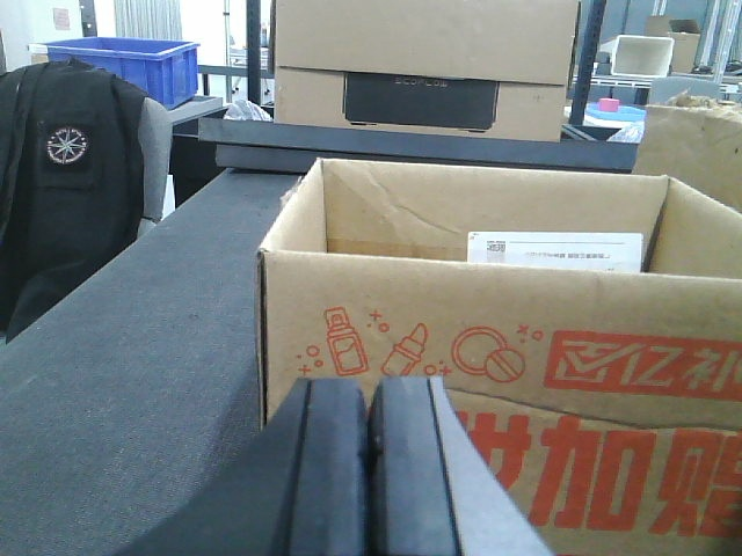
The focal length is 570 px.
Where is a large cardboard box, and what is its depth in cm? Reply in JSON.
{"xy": [423, 64], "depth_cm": 89.6}
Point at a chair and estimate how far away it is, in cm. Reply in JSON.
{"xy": [70, 182], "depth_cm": 98.2}
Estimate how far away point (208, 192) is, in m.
0.864
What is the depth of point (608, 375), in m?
0.207
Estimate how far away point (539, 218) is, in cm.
33.8
